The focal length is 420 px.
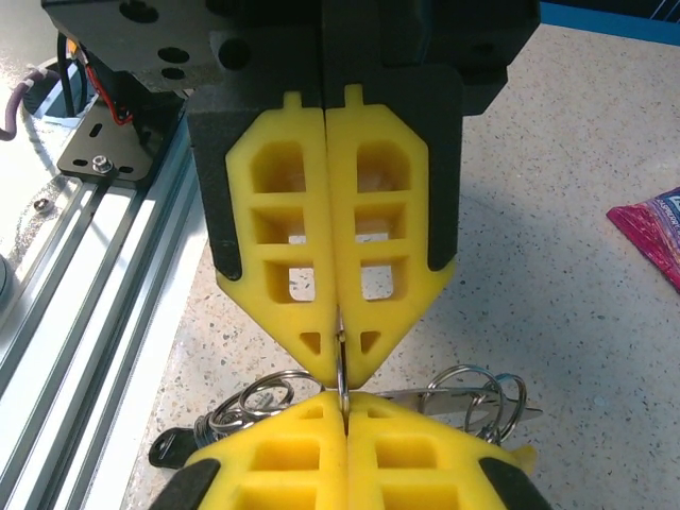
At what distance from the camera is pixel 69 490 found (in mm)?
219

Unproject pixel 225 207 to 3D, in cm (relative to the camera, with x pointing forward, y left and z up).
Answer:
(8.6, 2.4, 1.1)

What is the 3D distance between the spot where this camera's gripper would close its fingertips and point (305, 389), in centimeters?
17.0

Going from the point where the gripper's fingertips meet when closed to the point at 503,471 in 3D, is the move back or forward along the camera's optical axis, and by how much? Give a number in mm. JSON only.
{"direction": "back", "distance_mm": 33}

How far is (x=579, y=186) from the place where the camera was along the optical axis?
0.370 meters

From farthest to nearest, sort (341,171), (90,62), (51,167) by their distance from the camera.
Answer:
(51,167), (90,62), (341,171)

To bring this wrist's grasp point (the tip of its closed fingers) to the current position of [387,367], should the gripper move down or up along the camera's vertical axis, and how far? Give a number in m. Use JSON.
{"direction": "down", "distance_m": 0.035}

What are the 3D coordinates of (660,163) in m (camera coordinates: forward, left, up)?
(0.398, -0.308, 0.093)

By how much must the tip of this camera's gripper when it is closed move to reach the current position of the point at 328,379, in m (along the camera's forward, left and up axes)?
(0.002, 0.004, 0.007)

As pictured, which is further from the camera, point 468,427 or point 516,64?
point 516,64

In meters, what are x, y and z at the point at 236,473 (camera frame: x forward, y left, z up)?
(0.060, 0.015, -0.031)

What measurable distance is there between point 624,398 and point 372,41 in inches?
11.79

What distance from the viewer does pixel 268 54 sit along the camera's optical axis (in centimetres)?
8.1

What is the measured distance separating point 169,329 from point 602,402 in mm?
288

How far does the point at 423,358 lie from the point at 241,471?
227 millimetres

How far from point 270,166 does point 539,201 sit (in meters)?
0.329

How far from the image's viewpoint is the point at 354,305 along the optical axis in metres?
0.091

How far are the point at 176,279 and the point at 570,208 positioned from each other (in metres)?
0.323

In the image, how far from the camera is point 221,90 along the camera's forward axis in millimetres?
82

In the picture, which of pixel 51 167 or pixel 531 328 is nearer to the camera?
pixel 531 328

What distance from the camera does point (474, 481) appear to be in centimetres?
5.7

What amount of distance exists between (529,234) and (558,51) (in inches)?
11.08

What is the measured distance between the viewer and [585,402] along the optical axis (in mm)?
270

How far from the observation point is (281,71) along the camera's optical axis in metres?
0.081

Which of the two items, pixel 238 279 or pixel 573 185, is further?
pixel 573 185

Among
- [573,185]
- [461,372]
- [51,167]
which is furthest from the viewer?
[573,185]

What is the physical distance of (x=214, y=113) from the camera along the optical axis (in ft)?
0.267
